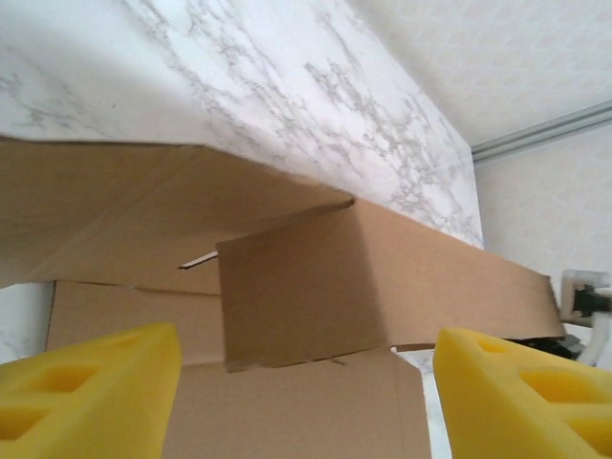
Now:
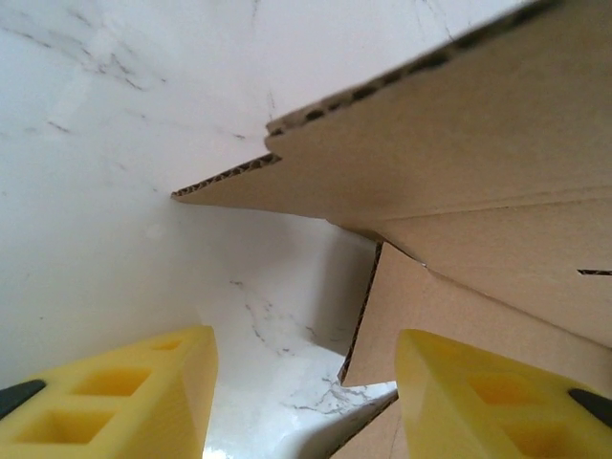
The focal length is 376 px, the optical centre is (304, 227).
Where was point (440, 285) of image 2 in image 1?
[166, 300]
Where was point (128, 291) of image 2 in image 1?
out of view
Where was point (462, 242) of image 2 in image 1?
[117, 273]
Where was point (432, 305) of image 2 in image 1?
[163, 313]
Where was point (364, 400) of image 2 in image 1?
hidden
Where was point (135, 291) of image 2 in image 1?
out of view
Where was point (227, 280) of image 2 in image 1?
out of view
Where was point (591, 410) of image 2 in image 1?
on the gripper
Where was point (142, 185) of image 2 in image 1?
out of view
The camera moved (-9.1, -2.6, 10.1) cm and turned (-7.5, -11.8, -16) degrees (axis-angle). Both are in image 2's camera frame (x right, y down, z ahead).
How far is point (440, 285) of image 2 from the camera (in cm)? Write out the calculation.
Same point in image 1: (166, 300)
Lens distortion: small
Corrected for the turn = (166, 300) rotated by (7.5, 11.8, 16) degrees = (242, 220)
Disparity in x = 242 - 440 = -198 px
Pixels from centre = 242 - 304 = -62 px
Depth = (focal length × move right - pixels from centre × move ahead) / disparity = (376 × (-9.1) - (-62) × 10.1) / (-198) = (-3421.6 - (-626.2)) / (-198) = -2795.4 / (-198) = 14.1 cm
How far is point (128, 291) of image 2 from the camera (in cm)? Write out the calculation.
Same point in image 1: out of view, so can't triangulate
Estimated depth ≈ 8.1 cm
